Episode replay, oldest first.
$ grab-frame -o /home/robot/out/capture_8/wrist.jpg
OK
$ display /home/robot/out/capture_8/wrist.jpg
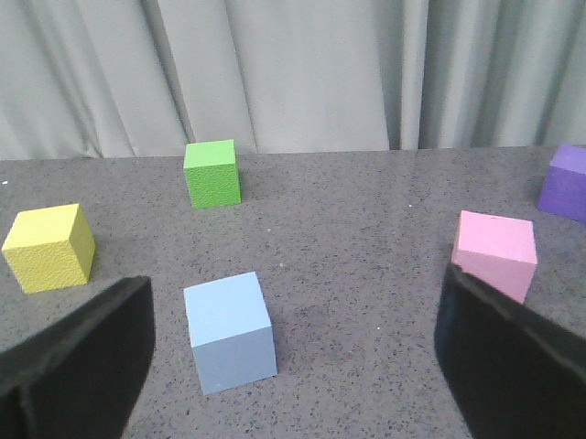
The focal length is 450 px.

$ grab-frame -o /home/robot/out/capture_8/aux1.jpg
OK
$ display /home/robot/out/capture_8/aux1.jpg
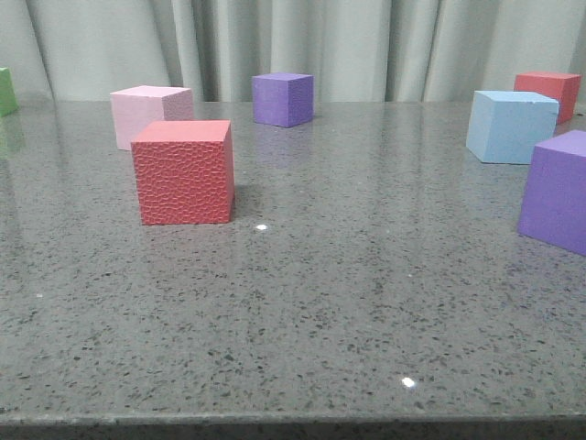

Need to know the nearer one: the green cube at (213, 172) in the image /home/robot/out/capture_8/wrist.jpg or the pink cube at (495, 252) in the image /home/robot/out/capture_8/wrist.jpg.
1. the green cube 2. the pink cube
2
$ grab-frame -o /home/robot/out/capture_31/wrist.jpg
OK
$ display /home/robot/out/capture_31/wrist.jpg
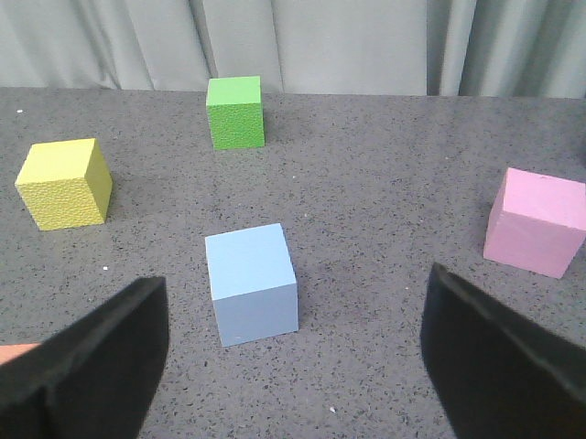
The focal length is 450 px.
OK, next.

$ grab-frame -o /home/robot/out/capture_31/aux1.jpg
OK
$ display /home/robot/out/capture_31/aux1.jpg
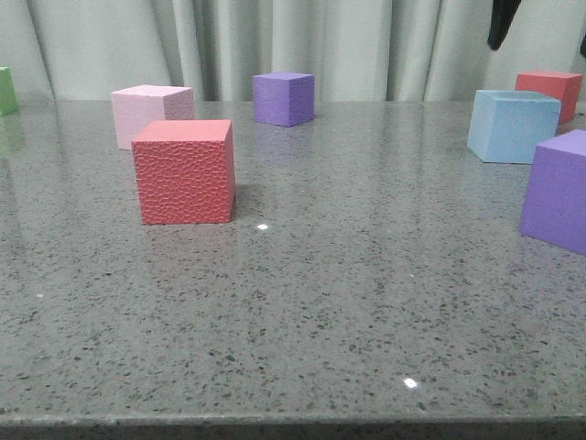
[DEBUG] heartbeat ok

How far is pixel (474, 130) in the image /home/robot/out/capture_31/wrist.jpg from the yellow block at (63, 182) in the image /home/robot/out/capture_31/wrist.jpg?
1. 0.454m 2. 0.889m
1
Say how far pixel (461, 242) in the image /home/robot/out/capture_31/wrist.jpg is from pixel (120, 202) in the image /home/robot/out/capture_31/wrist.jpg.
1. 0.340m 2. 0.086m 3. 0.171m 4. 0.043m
1
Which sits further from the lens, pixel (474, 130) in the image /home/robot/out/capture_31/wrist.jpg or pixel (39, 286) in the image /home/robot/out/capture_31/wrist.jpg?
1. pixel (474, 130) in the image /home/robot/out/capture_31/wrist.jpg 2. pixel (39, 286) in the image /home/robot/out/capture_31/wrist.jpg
1
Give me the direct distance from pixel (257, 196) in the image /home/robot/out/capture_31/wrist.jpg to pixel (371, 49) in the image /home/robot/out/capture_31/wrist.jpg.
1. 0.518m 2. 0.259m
2
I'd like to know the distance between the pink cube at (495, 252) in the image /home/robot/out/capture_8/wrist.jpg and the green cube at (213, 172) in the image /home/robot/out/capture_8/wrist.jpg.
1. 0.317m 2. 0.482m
1
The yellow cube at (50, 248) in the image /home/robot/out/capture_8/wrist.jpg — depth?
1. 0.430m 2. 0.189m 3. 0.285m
1
